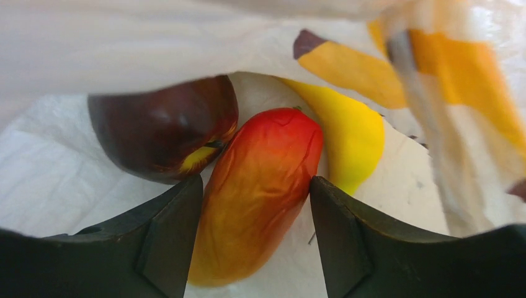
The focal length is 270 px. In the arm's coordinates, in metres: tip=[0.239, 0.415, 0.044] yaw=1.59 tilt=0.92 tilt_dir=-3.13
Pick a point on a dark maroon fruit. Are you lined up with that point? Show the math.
Dark maroon fruit: pixel (161, 130)
Spot straight below the gripper: (255, 181)
Gap right in the picture ≈ -0.041 m
Gap up in the picture ≈ 0.025 m
Picture right, in the arm's axes = (cos(yaw), sin(yaw)) = (cos(1.59), sin(1.59)) = (-0.019, 1.000)
Picture up, in the arm's axes = (-sin(yaw), cos(yaw)) = (-1.000, -0.019)
Move = gap right × picture right + gap up × picture up = -0.041 × (-0.019, 1.000) + 0.025 × (-1.000, -0.019) = (-0.024, -0.041) m
New position = tip + move = (0.239, 0.415) + (-0.024, -0.041) = (0.215, 0.374) m
Distance to move = √((-0.024)² + (-0.041)²) = 0.048 m
Lined up (within 0.02 m)? 0.048 ≥ 0.02, so no
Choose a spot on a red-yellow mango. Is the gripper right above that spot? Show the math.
Red-yellow mango: pixel (248, 224)
Spot straight below the gripper: (255, 181)
Gap right in the picture ≈ -0.003 m
Gap up in the picture ≈ -0.021 m
Picture right, in the arm's axes = (cos(yaw), sin(yaw)) = (cos(1.59), sin(1.59)) = (-0.019, 1.000)
Picture up, in the arm's axes = (-sin(yaw), cos(yaw)) = (-1.000, -0.019)
Move = gap right × picture right + gap up × picture up = -0.003 × (-0.019, 1.000) + (-0.021) × (-1.000, -0.019) = (0.021, -0.003) m
New position = tip + move = (0.239, 0.415) + (0.021, -0.003) = (0.260, 0.412) m
Distance to move = √(0.021² + (-0.003)²) = 0.021 m
Lined up (within 0.02 m)? 0.021 ≥ 0.02, so no
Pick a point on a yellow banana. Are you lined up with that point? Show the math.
Yellow banana: pixel (347, 137)
Spot straight below the gripper: (255, 181)
Gap right in the picture ≈ 0.054 m
Gap up in the picture ≈ 0.025 m
Picture right, in the arm's axes = (cos(yaw), sin(yaw)) = (cos(1.59), sin(1.59)) = (-0.019, 1.000)
Picture up, in the arm's axes = (-sin(yaw), cos(yaw)) = (-1.000, -0.019)
Move = gap right × picture right + gap up × picture up = 0.054 × (-0.019, 1.000) + 0.025 × (-1.000, -0.019) = (-0.026, 0.054) m
New position = tip + move = (0.239, 0.415) + (-0.026, 0.054) = (0.213, 0.469) m
Distance to move = √((-0.026)² + 0.054²) = 0.060 m
Lined up (within 0.02 m)? 0.060 ≥ 0.02, so no
